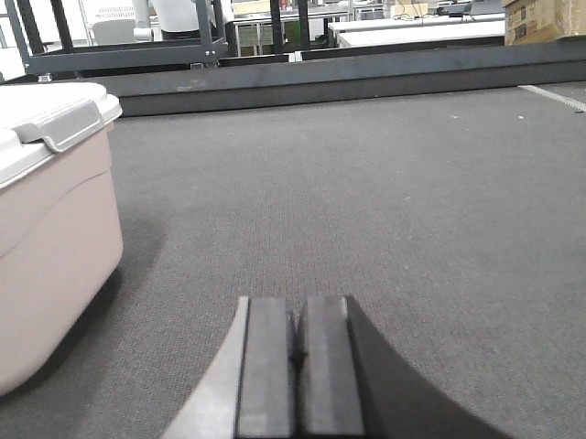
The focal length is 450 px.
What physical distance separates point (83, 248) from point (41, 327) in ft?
0.224

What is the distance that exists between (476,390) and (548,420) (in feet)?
0.121

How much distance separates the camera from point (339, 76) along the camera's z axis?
0.897 m

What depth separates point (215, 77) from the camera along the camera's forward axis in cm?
89.9

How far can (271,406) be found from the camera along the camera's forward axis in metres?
0.076

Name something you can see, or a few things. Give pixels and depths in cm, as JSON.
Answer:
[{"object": "bin", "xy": [49, 229], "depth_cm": 29.1}]

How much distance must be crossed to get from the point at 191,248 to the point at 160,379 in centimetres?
16.3

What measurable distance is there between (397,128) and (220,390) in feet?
2.270

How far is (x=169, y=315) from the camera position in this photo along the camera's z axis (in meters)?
0.343

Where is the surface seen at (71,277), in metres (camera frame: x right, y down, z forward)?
(-0.154, 0.051, 0.319)

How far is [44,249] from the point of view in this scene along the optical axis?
0.285m

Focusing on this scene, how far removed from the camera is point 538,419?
0.788 feet

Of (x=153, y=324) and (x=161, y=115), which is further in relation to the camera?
(x=161, y=115)

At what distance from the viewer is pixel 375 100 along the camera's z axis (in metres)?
0.904

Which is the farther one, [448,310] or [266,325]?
[448,310]

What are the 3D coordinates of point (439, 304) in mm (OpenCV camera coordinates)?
(107, 73, 331)

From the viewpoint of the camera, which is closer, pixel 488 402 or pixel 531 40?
pixel 488 402

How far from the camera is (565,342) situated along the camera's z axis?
0.287 meters
